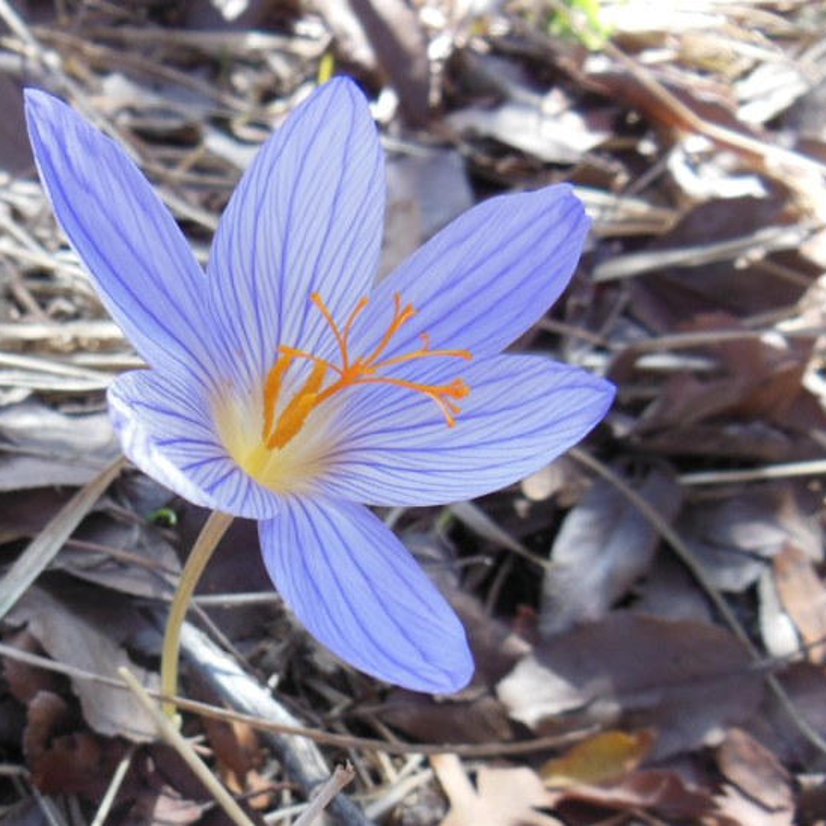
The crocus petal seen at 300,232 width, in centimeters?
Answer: 1.7 centimetres
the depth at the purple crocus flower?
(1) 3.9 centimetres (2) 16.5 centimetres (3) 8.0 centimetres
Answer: 2
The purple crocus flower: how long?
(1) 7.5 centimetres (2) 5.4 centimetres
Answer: 1
